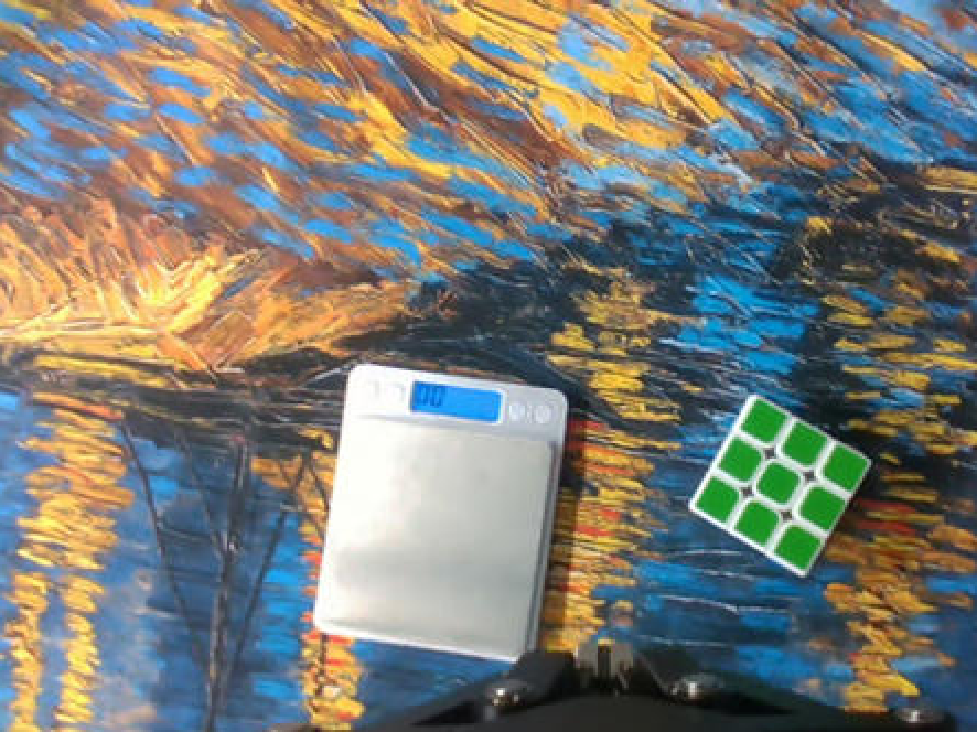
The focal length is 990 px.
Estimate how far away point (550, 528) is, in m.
0.458
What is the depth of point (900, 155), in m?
0.455
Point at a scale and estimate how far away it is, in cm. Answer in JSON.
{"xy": [451, 439], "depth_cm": 46.0}
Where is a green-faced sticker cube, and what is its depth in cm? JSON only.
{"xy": [779, 486], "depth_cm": 40.5}
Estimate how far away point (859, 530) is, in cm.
45.2
